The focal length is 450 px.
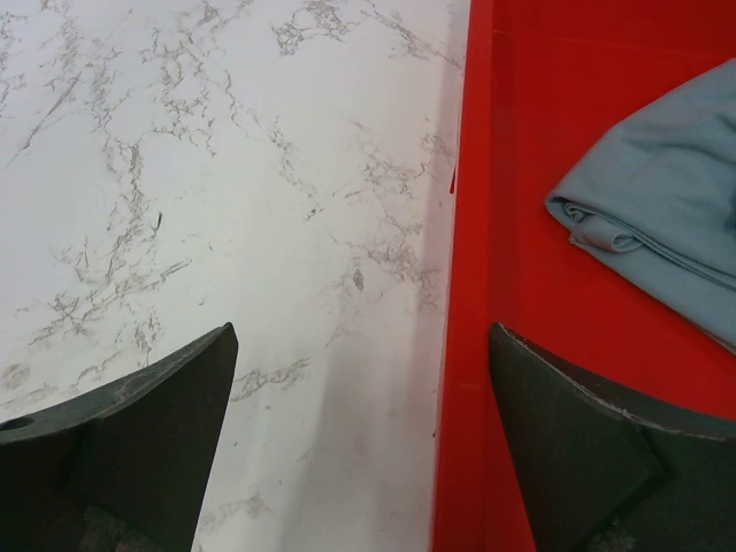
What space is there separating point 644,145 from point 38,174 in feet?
1.27

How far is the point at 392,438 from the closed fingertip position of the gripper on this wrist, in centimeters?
7.8

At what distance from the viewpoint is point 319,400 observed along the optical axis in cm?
21.3

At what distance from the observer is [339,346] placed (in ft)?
0.75

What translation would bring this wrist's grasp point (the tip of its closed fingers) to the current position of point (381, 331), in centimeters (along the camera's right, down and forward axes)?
(1.0, 0.7, 8.4)

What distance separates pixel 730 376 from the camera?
22.3cm

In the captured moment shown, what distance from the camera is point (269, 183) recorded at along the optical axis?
0.940 ft

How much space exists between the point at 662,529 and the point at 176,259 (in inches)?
9.67

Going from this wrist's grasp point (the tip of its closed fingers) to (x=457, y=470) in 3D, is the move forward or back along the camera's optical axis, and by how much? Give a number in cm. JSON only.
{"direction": "back", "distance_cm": 2.5}

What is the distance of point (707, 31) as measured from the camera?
0.36 meters

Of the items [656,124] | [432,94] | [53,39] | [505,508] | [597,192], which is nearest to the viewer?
[505,508]

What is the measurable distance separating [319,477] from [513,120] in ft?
0.88

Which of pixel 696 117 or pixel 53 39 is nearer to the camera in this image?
pixel 696 117

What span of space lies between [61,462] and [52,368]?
18.7 cm

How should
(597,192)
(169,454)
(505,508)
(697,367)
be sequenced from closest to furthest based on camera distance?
(169,454) < (505,508) < (697,367) < (597,192)

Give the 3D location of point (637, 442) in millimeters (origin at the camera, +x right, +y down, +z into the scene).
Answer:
(42, 25, 68)

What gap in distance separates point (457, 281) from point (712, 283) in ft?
0.56

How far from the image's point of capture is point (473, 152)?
0.20m

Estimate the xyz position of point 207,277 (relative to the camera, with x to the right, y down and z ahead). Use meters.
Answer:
(-0.087, 0.000, 0.247)

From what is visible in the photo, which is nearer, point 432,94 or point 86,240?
point 86,240

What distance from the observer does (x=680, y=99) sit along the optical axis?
0.990 feet

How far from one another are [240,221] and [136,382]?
183 mm

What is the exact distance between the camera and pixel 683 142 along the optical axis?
26.4 cm

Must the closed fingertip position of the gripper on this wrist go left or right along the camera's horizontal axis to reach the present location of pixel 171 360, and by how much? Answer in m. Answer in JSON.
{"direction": "left", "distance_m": 0.047}

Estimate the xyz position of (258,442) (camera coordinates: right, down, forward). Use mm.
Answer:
(-48, 74, 202)

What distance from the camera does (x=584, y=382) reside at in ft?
0.31

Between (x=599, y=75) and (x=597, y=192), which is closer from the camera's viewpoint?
(x=597, y=192)
